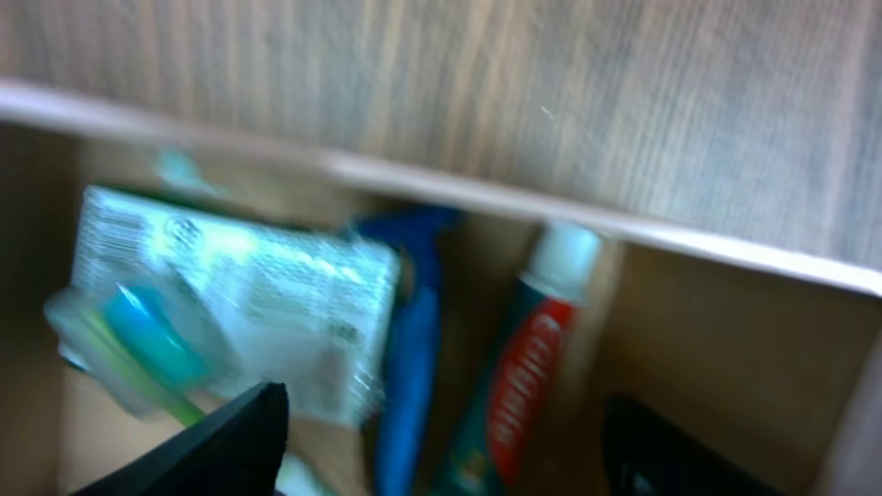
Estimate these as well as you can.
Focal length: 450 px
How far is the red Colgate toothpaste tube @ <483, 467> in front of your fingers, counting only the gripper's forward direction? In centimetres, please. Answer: 2.9 centimetres.
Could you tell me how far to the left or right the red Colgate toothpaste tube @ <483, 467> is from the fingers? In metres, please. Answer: Right by 0.013 metres.
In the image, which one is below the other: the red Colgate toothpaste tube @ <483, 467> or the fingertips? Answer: The red Colgate toothpaste tube @ <483, 467>.
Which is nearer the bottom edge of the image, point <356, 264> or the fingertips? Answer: The fingertips.
